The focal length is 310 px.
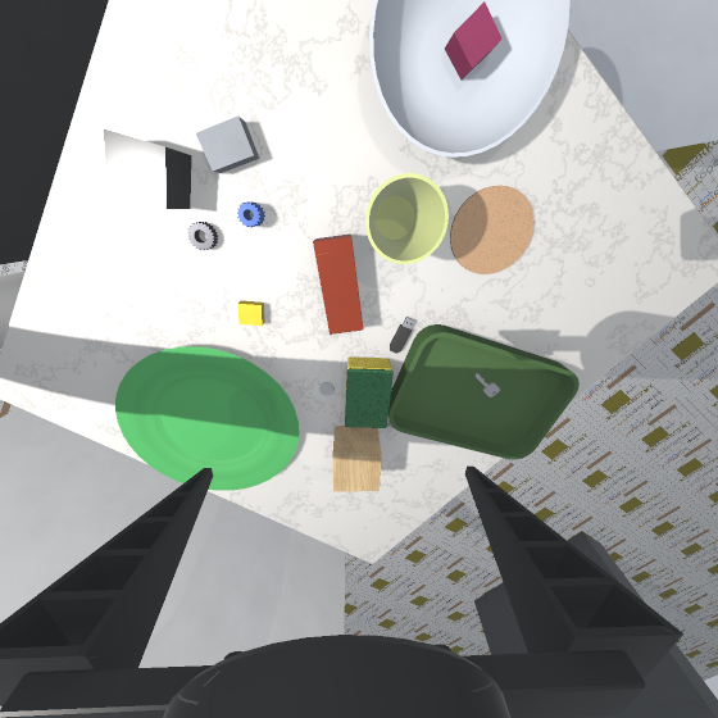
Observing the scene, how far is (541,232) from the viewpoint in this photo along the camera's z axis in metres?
0.35

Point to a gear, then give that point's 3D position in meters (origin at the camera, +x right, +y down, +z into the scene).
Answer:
[248, 217], at (-0.115, -0.147, 0.325)

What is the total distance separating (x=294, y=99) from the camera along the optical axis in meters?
0.29

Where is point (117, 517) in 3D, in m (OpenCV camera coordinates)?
(-0.384, 0.252, 0.497)

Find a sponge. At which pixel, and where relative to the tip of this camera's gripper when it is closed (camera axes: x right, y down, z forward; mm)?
(368, 392), offset (19, -1, 269)

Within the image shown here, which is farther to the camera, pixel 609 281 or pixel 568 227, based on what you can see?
pixel 609 281

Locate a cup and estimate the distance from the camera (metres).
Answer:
[407,218], 0.335 metres

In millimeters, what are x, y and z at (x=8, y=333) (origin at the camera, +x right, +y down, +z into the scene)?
(-428, -31, 382)

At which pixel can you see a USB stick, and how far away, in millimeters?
(401, 335), 390 millimeters

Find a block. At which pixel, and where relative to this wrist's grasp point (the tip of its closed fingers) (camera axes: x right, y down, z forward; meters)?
(339, 283), offset (-0.015, -0.123, 0.214)

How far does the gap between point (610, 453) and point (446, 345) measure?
1601 millimetres

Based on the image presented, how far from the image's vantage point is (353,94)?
29.1 centimetres

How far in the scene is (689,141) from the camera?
1.784 feet

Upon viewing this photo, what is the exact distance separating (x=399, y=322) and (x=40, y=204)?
0.73 metres

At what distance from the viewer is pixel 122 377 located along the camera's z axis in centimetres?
41.3

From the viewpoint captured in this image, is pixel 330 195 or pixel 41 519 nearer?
pixel 330 195

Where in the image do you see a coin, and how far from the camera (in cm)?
(326, 389), 42.7 cm

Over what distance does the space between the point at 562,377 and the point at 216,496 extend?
0.65 metres

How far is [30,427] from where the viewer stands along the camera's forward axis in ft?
1.69

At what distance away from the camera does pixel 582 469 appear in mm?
1528

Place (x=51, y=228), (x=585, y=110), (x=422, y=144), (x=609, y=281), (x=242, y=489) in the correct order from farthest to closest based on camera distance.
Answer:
(x=242, y=489) → (x=609, y=281) → (x=51, y=228) → (x=585, y=110) → (x=422, y=144)

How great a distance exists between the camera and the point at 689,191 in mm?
1002

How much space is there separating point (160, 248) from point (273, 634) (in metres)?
0.60
